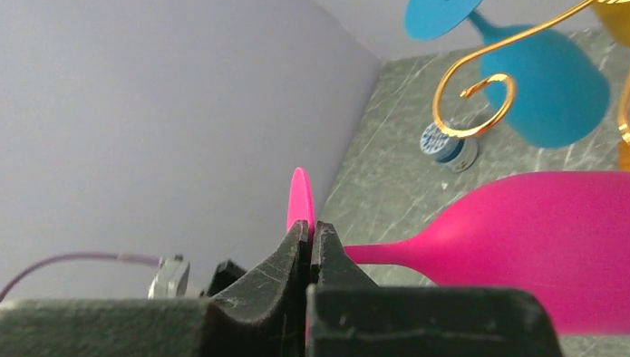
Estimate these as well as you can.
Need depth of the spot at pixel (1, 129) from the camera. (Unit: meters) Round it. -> The spot at pixel (1, 129) sits about 0.64 meters away.
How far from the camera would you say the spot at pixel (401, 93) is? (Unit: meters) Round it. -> Somewhere near 0.84 meters.
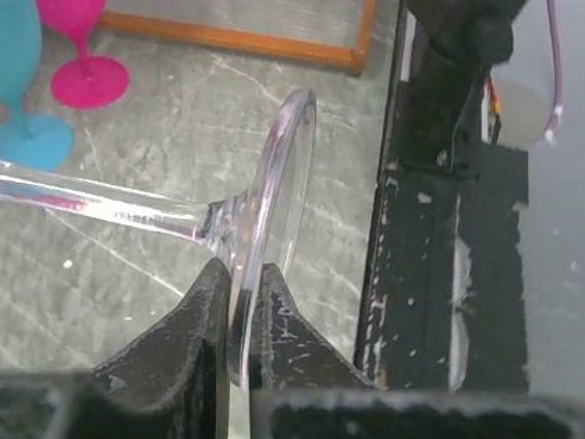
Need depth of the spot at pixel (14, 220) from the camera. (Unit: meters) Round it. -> The spot at pixel (14, 220) sits about 0.47 meters away.
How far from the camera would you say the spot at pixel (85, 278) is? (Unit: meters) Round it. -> Somewhere near 0.45 meters.
